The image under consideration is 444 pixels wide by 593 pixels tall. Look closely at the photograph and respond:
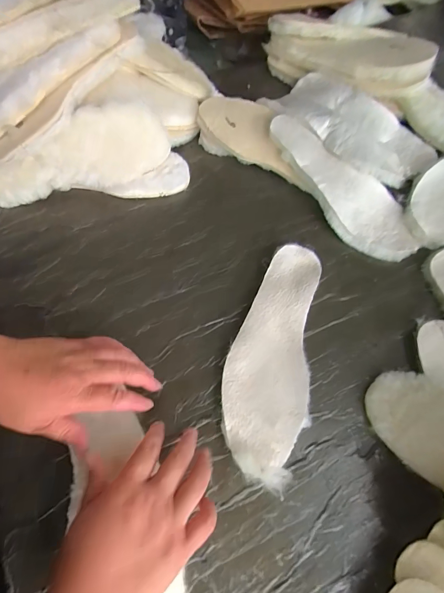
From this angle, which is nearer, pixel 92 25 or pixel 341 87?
pixel 92 25

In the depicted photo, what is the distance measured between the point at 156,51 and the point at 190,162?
0.162 m

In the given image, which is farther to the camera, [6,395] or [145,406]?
[145,406]

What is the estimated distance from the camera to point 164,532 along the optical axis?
24.8 cm

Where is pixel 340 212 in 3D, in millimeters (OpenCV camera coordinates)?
(165, -116, 452)

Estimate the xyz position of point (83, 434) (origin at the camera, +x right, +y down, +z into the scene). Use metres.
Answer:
(-0.125, 0.124, 0.294)

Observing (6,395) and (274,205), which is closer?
(6,395)

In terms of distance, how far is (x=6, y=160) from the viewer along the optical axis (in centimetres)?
41.0

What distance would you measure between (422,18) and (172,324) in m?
0.863

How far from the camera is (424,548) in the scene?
0.284m

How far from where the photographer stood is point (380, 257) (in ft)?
1.475

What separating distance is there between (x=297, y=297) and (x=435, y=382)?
6.94 inches

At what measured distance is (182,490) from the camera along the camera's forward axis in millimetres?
272

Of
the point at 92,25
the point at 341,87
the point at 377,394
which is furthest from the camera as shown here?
the point at 341,87

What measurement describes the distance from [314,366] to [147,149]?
37.9 centimetres

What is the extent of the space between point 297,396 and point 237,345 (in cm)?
8.8

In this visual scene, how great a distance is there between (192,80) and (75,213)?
27.7 centimetres

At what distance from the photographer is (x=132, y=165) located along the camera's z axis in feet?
1.563

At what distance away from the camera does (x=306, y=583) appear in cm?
30.4

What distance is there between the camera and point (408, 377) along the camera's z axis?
0.373 meters

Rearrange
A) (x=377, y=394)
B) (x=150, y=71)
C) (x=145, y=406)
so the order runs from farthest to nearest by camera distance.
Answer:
(x=150, y=71)
(x=377, y=394)
(x=145, y=406)

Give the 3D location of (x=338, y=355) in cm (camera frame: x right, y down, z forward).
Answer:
(14.2, 7.2, 39.8)

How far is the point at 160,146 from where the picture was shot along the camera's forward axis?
0.475 m
